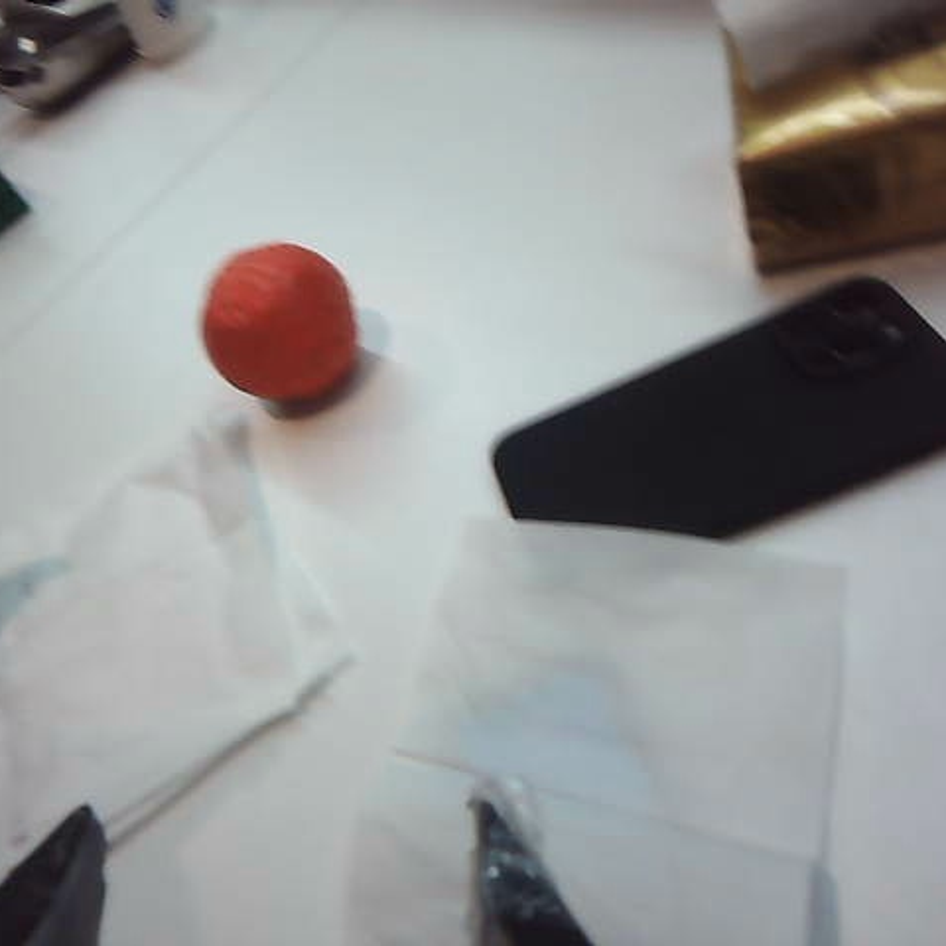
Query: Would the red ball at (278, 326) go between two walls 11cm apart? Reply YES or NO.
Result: YES
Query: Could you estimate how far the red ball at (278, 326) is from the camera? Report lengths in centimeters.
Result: 39.8
